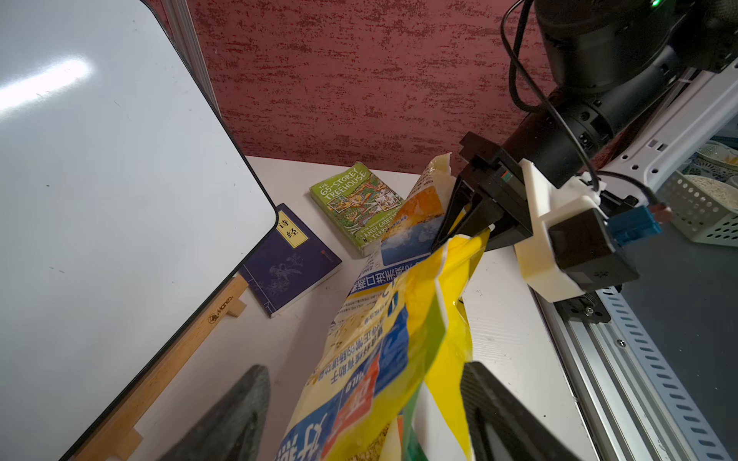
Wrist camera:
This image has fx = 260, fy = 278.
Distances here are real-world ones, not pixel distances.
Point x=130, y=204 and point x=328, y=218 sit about 0.30 meters from each other.
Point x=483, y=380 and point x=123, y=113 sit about 0.37 meters from each other.
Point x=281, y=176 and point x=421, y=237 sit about 0.44 meters from each other.
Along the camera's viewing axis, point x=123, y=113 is 0.26 meters out.
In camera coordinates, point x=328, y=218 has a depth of 0.51 meters.
